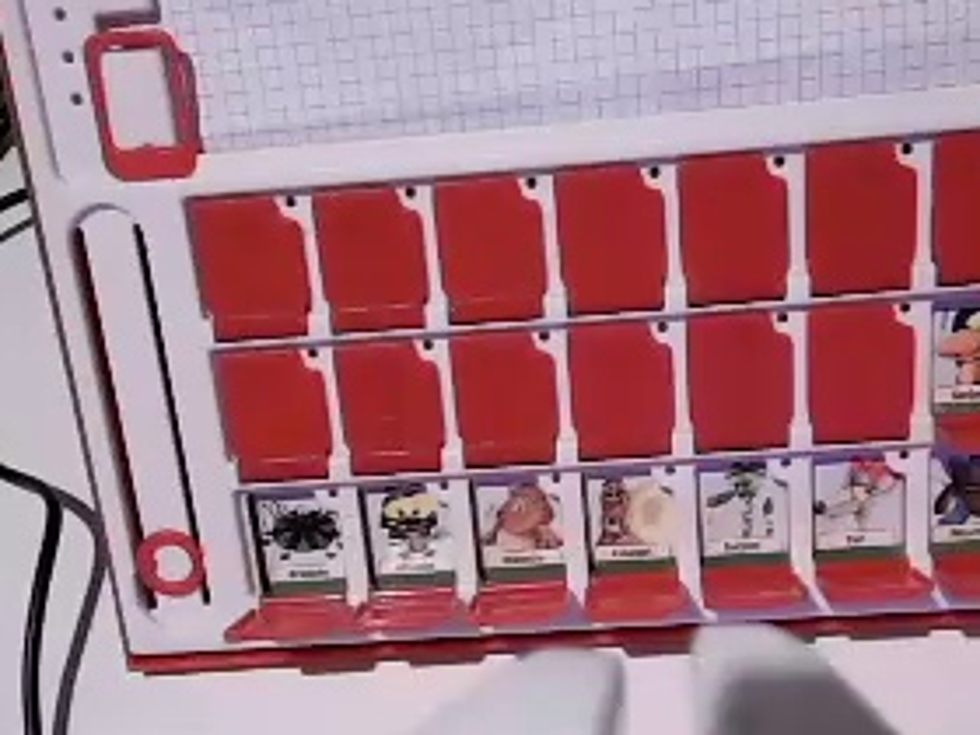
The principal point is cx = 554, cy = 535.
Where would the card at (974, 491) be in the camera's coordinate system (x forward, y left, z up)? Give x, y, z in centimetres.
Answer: [32.5, -11.3, 1.2]
